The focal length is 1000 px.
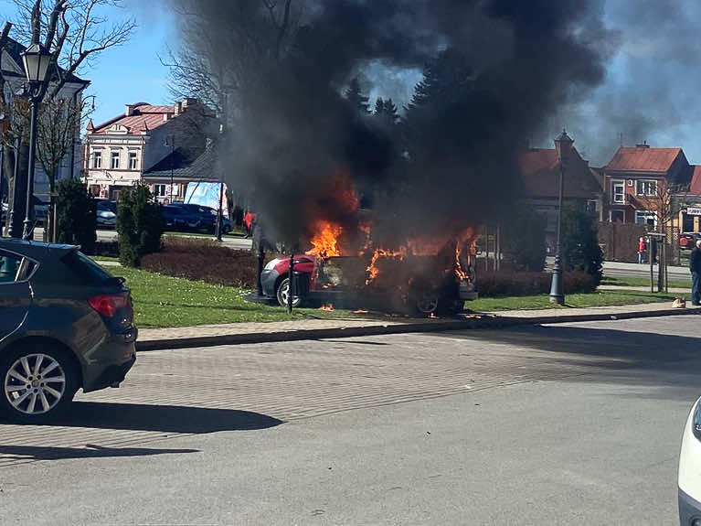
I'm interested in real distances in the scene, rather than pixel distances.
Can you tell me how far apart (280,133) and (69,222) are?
1189cm

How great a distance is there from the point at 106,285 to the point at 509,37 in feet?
44.6

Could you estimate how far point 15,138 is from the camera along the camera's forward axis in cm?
3290

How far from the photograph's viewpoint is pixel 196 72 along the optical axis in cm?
2723

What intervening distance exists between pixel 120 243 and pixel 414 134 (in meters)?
11.4

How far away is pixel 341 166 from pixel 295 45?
2.77 metres

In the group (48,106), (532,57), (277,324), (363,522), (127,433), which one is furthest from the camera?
(48,106)

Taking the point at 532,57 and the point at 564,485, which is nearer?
the point at 564,485

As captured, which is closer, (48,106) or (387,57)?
(387,57)

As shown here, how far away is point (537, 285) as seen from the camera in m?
28.4

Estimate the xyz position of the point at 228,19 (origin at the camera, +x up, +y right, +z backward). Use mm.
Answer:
(5210, -2624, -21538)

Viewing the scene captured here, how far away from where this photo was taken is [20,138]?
30687 millimetres

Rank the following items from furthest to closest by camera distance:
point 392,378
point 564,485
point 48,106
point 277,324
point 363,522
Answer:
point 48,106
point 277,324
point 392,378
point 564,485
point 363,522

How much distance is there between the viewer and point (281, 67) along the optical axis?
20.7 m

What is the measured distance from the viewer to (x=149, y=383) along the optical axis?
37.0 feet

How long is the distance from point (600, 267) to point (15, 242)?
26716 millimetres

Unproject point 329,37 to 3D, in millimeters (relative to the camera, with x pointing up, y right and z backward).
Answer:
(4716, -440, -21055)

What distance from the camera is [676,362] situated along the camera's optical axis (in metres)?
15.1

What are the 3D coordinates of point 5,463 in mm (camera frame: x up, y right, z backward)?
(-1429, -2466, -7198)

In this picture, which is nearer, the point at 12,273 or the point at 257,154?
the point at 12,273

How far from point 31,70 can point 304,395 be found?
422 inches

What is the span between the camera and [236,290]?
2343 centimetres

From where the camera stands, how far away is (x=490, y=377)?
42.3 feet
